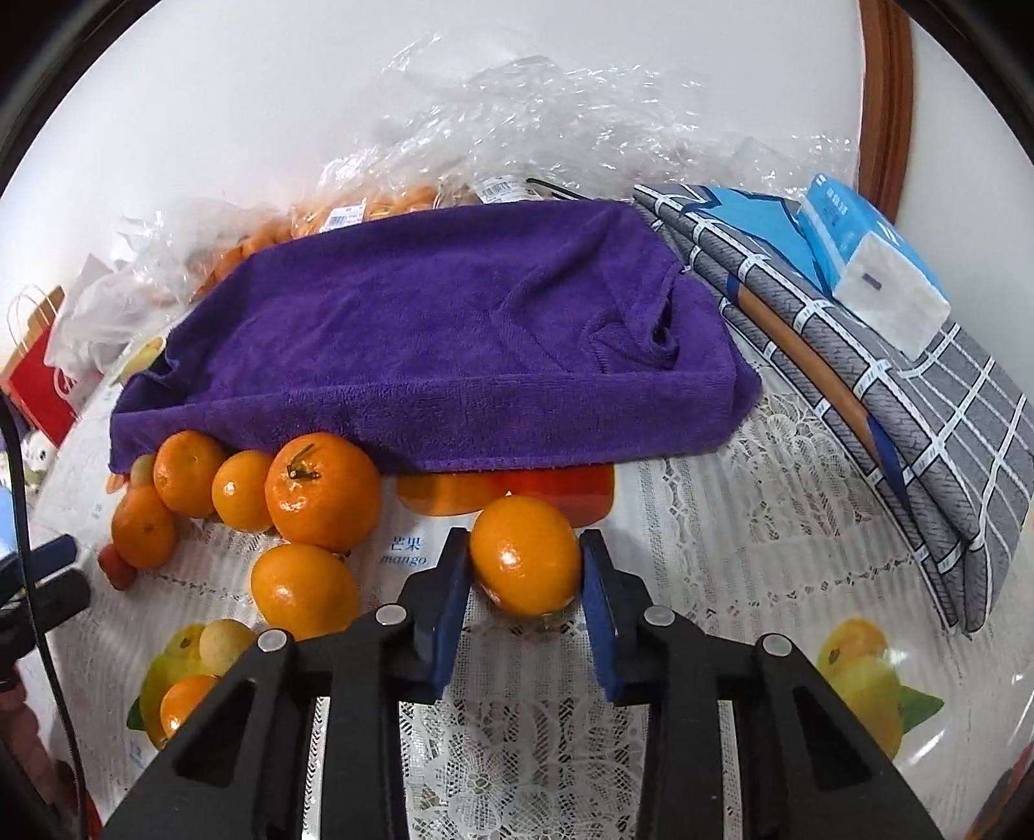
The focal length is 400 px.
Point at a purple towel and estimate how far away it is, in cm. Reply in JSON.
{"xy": [533, 333], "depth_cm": 19.3}
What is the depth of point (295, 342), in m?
0.215
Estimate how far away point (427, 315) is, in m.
0.217
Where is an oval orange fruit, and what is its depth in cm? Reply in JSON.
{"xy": [303, 590], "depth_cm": 9.6}
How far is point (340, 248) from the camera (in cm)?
27.0
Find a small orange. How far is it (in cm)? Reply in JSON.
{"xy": [525, 555], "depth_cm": 10.1}
